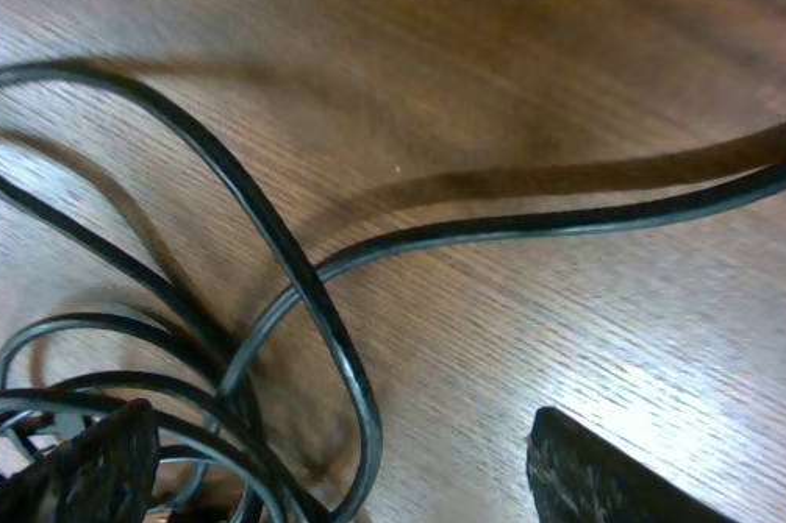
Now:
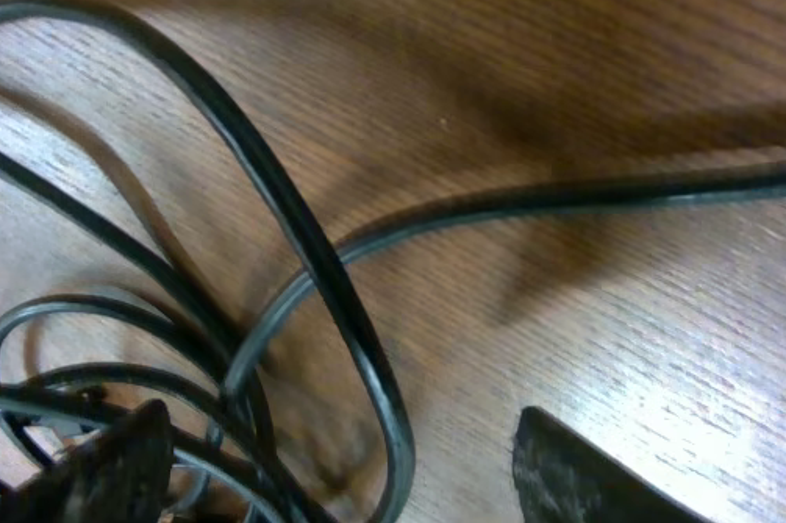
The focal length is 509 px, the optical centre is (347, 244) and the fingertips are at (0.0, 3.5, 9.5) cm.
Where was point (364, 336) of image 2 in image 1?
[342, 337]
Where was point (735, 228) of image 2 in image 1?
[616, 251]
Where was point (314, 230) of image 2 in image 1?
[298, 254]
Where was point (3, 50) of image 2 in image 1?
[26, 104]
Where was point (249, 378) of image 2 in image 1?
[242, 380]
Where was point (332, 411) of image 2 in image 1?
[314, 406]
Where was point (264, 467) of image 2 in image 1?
[258, 455]
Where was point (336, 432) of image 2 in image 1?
[317, 424]
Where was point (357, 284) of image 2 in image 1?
[333, 298]
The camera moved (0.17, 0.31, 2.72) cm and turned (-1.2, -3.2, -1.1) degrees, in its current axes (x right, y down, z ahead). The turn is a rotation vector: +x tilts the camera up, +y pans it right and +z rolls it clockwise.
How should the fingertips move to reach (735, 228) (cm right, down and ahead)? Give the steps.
In image 1: (616, 251)
Lens distortion: small
Without the rotation = (616, 251) rotated by (1.2, 3.2, 1.1) degrees = (653, 246)
Disparity in x = 653 - 735 = -82 px
Pixels from centre = 653 - 347 = 306 px
Depth = (focal length * move right - pixels from centre * move ahead) / disparity = (509 * 0.17 - 306 * 2.72) / (-82) = (86.53 - 832.32) / (-82) = -745.79 / (-82) = 9.1 cm
Right of the camera = (x - centre x) * depth / focal length = (735 - 347) * 9.1 / 509 = 6.9 cm
Down from the camera = (y - centre y) * depth / focal length = (228 - 244) * 9.1 / 509 = -0.3 cm
Offset = (right, down, depth) - fingertips = (6.9, -0.3, 9.1) - (0.0, 3.5, 9.5) = (6.9, -3.8, -0.4) cm
Between the fingers? no
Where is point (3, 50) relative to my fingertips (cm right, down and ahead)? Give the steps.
In image 1: (26, 104)
Lens distortion: small
Without the rotation = (26, 104) rotated by (1.2, 3.2, 1.1) degrees = (65, 92)
Disparity in x = 65 - 3 = 62 px
Pixels from centre = 65 - 347 = -282 px
Depth = (focal length * move right - pixels from centre * move ahead) / disparity = (509 * 0.17 - (-282) * 2.72) / 62 = (86.53 - (-767.04)) / 62 = 853.57 / 62 = 13.8 cm
Right of the camera = (x - centre x) * depth / focal length = (3 - 347) * 13.8 / 509 = -9.3 cm
Down from the camera = (y - centre y) * depth / focal length = (50 - 244) * 13.8 / 509 = -5.3 cm
Offset = (right, down, depth) - fingertips = (-9.3, -5.3, 13.8) - (0.0, 3.5, 9.5) = (-9.3, -8.8, 4.3) cm
Between the fingers? no
